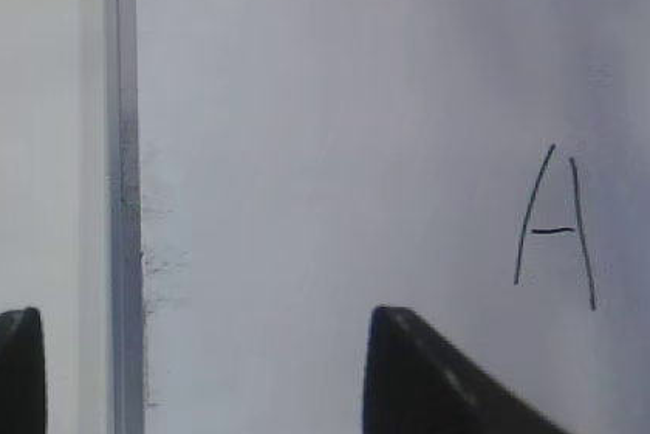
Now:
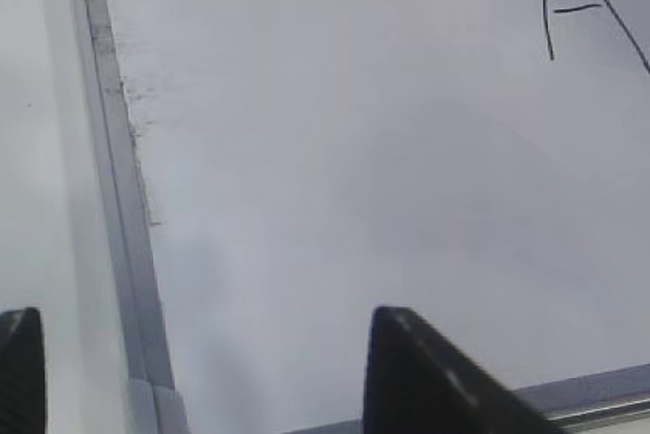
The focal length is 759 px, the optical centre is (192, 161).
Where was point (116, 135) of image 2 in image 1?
[130, 309]
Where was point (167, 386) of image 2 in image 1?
out of view
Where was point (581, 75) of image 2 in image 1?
[536, 304]
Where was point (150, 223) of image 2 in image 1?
[148, 404]
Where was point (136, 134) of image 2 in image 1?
[148, 310]
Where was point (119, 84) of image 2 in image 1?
[139, 254]
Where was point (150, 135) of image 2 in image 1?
[160, 313]
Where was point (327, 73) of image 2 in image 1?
[322, 269]
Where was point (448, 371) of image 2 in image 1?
on the gripper
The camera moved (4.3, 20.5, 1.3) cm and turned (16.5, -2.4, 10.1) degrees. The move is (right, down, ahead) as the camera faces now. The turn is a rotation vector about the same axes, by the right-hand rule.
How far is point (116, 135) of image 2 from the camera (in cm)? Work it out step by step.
Match in image 1: (130, 309)
Lens distortion: small
With the camera's turn undone = (130, 309) rotated by (-16.5, 2.4, -10.1) degrees = (207, 562)
Parallax in y = 562 - 135 = 427 px
Pixels from centre = 562 - 161 = 401 px
Depth = (focal length × move down - pixels from centre × move ahead) / parallax = (759 × 20.5 - 401 × 1.3) / 427 = (15559.5 - 521.3) / 427 = 15038.2 / 427 = 35.2 cm
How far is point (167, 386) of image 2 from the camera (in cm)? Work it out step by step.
Match in image 1: out of view, so can't triangulate
Depth by eye ≈ 29.1 cm
